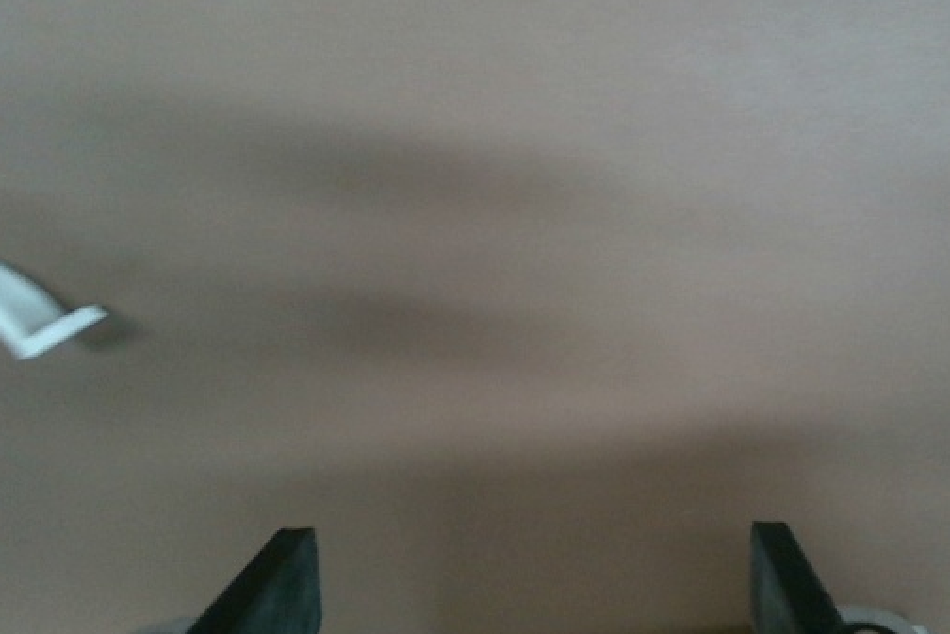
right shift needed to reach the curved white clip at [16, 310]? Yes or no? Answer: No
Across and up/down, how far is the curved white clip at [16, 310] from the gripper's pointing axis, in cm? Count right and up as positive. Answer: [-24.9, 2.6]
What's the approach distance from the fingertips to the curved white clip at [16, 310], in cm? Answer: 16.8
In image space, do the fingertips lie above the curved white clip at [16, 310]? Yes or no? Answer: No
